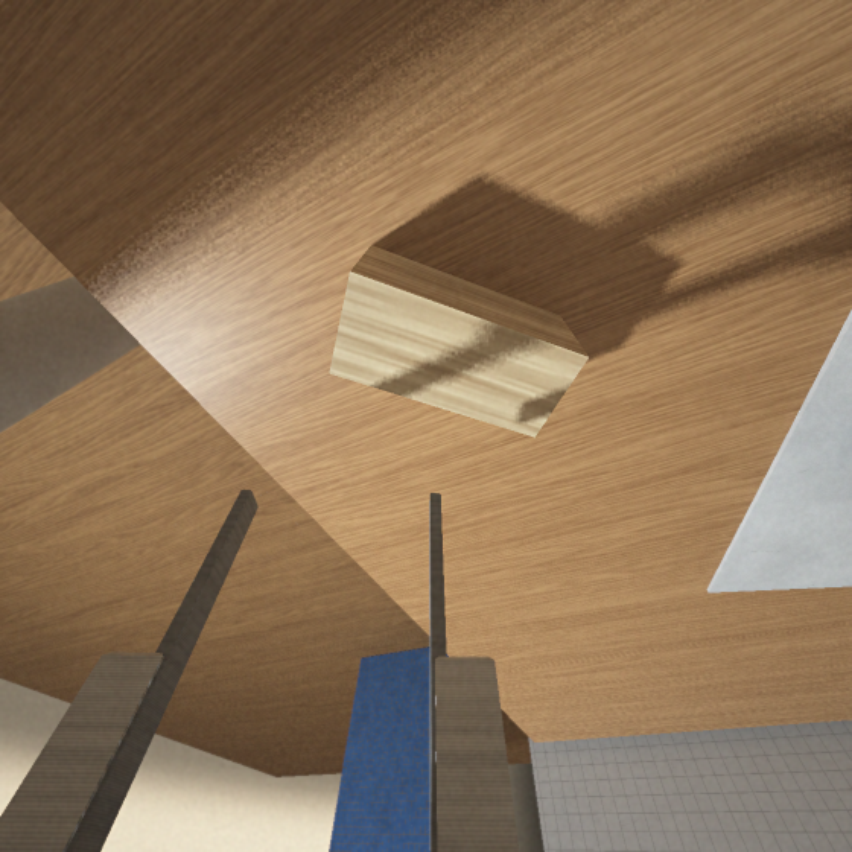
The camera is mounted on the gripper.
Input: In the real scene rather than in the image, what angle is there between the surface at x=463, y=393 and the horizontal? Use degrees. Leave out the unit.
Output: 0
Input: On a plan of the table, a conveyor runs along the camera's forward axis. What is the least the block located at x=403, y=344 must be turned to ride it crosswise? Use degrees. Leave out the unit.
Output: 19
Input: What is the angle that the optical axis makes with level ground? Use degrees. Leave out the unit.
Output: 53
